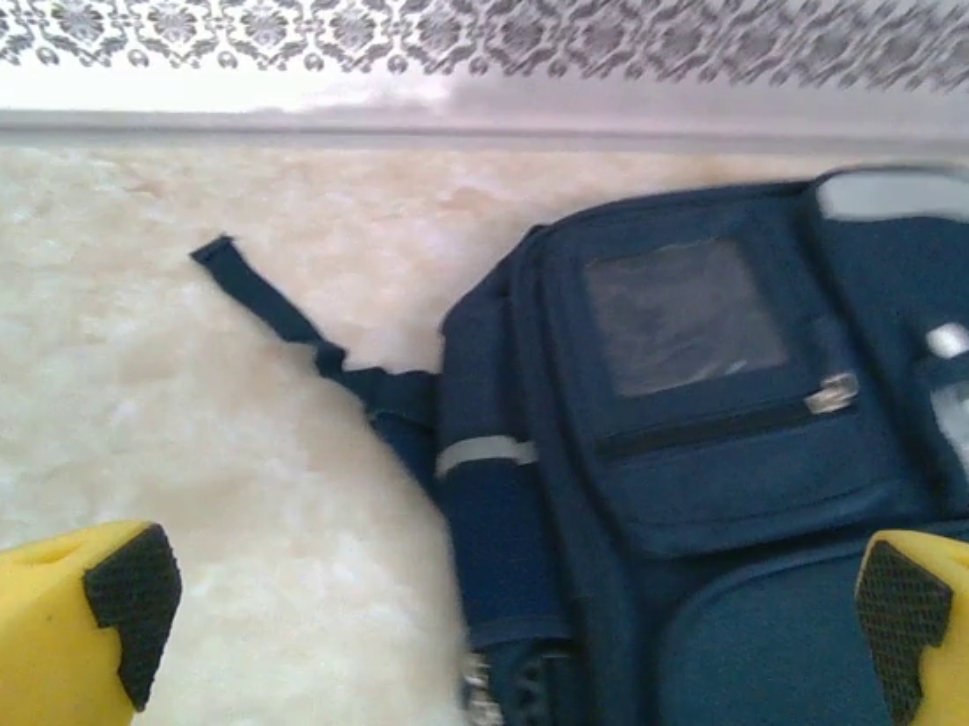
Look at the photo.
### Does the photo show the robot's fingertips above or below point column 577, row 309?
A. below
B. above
A

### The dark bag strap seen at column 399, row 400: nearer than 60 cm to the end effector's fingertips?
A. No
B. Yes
B

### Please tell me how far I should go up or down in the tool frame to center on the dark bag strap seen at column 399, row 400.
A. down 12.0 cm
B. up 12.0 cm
A

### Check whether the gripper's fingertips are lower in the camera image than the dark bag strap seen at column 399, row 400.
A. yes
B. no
A

